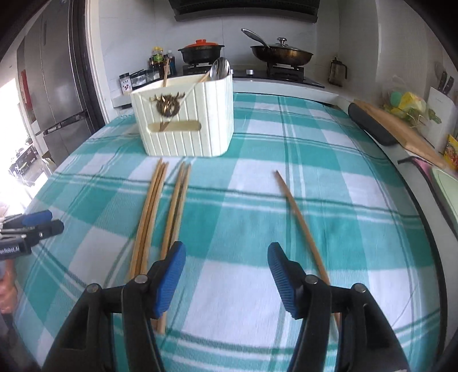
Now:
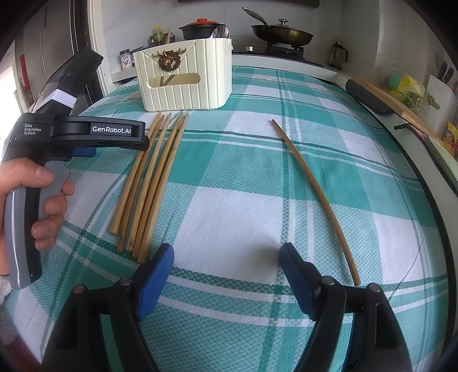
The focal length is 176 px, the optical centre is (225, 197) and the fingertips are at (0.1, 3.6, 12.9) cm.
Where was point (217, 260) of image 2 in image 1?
[225, 330]
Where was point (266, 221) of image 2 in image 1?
[268, 294]
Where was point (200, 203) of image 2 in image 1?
[208, 278]
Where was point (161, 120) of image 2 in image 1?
[163, 170]
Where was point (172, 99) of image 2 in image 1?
[173, 145]
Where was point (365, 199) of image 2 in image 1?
[363, 258]
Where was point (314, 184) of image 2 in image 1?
[314, 251]
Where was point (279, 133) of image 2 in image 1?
[282, 189]
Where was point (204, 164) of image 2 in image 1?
[210, 233]
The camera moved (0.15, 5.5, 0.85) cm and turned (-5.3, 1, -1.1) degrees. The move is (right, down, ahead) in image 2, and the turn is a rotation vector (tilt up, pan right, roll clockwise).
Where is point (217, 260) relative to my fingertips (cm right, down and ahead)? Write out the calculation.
Same point in image 1: (225, 330)
Lens distortion: too large to triangulate
Depth ~ 11.6 cm
Right of the camera ~ -0.5 cm
Down from the camera ~ 4.3 cm
Offset = (right, down, depth) - fingertips = (-0.5, 4.3, 11.6) - (0.1, 3.6, 12.9) = (-0.6, 0.7, -1.3) cm
Between the fingers? yes
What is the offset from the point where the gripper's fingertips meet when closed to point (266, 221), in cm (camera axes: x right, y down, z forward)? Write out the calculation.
Same point in image 1: (268, 294)
Lens distortion: too large to triangulate
Depth ~ 13.5 cm
Right of the camera = (x - centre x) * depth / focal length = (266 - 225) * 13.5 / 176 = 3.1 cm
Down from the camera = (y - centre y) * depth / focal length = (221 - 197) * 13.5 / 176 = 1.8 cm
Offset = (right, down, depth) - fingertips = (3.1, 1.8, 13.5) - (0.1, 3.6, 12.9) = (3.0, -1.8, 0.6) cm
Between the fingers? maybe
